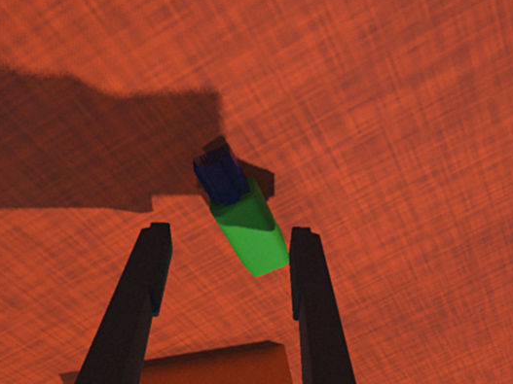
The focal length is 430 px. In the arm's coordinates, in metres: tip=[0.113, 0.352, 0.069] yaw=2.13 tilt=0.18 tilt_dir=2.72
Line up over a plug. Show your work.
Plug: pixel (241, 211)
Where the gripper would land: (229, 225)
Gap right in the picture ≈ 0.003 m
Gap up in the picture ≈ 0.005 m
Picture right, in the arm's axes = (cos(yaw), sin(yaw)) = (cos(2.13), sin(2.13)) = (-0.531, 0.848)
Picture up, in the arm's axes = (-sin(yaw), cos(yaw)) = (-0.848, -0.531)
Move = gap right · picture right + gap up · picture up = 0.003 · (-0.531, 0.848) + 0.005 · (-0.848, -0.531) = (-0.006, 0.000) m
Target = tip + move = (0.113, 0.352) + (-0.006, 0.000) = (0.107, 0.352) m
Length of the move = √((-0.006)² + 0.000²) = 0.006 m
Lined up already (within 0.02 m)? 0.006 < 0.02, so yes
